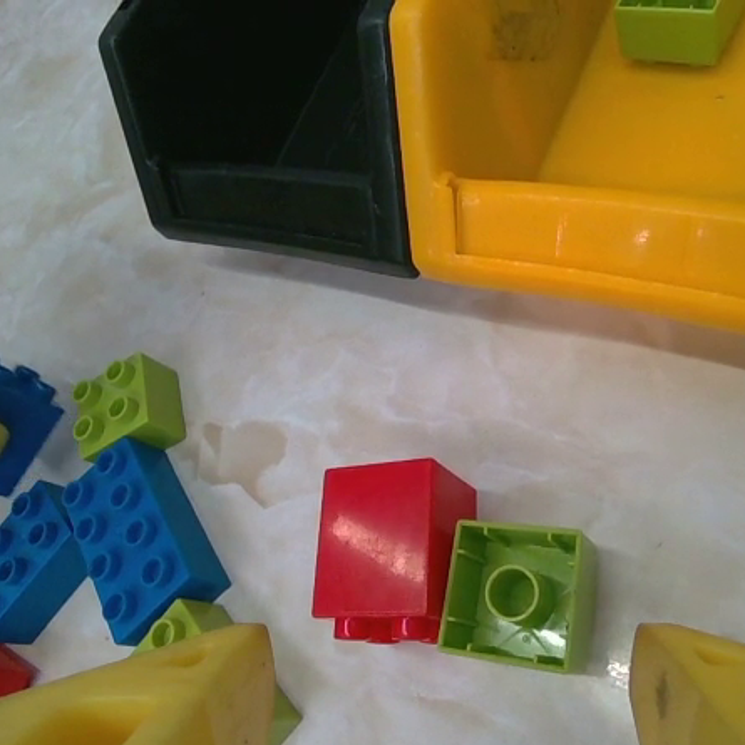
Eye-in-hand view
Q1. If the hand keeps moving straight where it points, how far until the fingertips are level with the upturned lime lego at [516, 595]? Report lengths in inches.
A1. 2.1 inches

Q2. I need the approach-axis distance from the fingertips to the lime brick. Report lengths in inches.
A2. 6.3 inches

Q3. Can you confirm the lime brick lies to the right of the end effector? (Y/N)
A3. Y

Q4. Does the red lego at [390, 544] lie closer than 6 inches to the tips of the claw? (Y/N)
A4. Y

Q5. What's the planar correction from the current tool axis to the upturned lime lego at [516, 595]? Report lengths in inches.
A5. 0.6 inches to the right, 1.5 inches down

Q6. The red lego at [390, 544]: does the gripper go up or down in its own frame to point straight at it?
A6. down

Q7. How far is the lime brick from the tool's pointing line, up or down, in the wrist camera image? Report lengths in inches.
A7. 3.6 inches up

